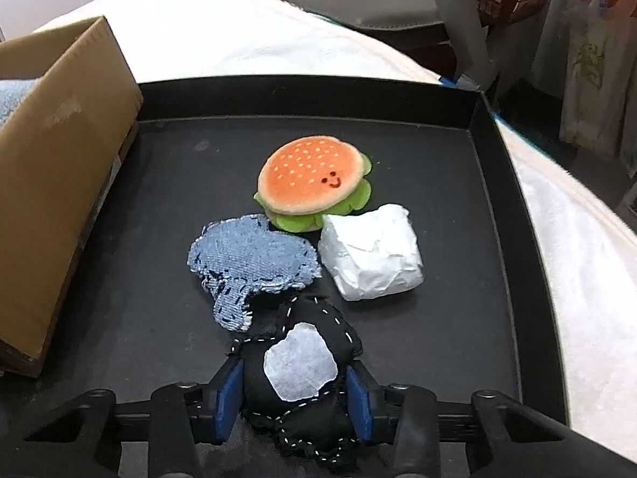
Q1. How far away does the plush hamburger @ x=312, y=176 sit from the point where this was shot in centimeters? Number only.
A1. 19.3

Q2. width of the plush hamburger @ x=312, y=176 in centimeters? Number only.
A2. 6.1

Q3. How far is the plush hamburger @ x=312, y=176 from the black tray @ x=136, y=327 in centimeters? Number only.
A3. 11.5

